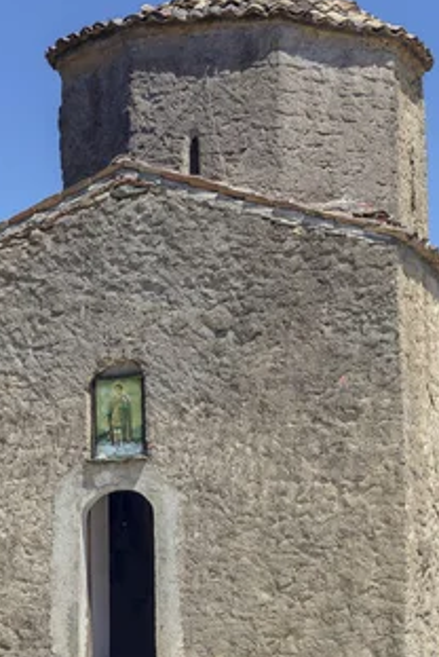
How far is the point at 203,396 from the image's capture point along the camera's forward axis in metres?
13.0

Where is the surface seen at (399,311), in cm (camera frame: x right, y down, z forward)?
(160, -15, 1247)

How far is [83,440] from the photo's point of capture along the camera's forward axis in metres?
13.4

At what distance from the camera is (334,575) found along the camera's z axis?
1215cm

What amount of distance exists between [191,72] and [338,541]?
6.24 m

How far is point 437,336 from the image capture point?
1365 centimetres

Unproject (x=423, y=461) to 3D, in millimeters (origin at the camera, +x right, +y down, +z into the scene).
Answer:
(1855, 1210, 12670)

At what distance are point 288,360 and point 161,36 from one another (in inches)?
200

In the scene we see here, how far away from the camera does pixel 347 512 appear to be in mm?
12238

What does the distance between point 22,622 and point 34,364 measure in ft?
8.27

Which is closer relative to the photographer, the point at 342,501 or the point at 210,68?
the point at 342,501

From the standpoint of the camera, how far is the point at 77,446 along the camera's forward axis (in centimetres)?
1339

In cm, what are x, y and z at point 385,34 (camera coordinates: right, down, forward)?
(191, -338, 1645)

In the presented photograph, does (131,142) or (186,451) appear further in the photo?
(131,142)

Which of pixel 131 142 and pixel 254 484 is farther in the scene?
pixel 131 142

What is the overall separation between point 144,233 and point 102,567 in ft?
10.8

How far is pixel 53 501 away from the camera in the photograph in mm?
13371

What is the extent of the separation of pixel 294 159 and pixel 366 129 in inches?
42.9

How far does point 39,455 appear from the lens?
1351 centimetres

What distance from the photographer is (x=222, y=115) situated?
15914 mm

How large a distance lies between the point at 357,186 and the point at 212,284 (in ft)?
11.4
